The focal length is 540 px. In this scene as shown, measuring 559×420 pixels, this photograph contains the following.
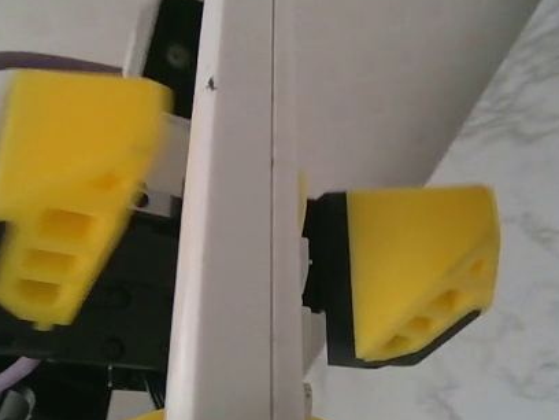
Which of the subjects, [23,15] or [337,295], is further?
[23,15]

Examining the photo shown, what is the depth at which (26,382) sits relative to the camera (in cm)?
23.0

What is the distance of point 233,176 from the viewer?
7.5 cm

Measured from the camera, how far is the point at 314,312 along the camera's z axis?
0.643ft

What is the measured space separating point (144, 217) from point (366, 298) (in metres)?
0.075

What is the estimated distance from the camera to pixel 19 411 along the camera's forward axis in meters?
0.233

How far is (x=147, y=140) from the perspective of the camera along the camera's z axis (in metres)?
0.093

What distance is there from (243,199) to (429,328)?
106mm

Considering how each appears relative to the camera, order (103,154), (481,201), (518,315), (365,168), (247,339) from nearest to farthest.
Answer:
1. (247,339)
2. (103,154)
3. (481,201)
4. (518,315)
5. (365,168)

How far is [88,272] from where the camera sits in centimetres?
11.3

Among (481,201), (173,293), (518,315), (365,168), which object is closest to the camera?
(481,201)

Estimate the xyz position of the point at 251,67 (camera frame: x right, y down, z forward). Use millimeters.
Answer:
(-4, -22, 83)

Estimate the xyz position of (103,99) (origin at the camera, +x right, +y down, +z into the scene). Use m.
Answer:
(-0.032, -0.020, 0.097)

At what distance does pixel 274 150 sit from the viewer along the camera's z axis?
7.7 centimetres

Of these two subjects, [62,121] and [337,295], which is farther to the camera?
[337,295]

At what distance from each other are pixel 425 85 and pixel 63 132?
64.6cm

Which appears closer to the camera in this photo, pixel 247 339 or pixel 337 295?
pixel 247 339

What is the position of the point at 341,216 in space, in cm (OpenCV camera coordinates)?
(2.1, 0.2, 19.1)

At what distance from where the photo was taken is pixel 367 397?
53.3cm

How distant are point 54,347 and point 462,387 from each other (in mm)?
386

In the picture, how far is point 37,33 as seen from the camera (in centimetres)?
53.9

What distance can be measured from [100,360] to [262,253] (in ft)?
0.329

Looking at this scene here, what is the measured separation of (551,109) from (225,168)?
1.766ft
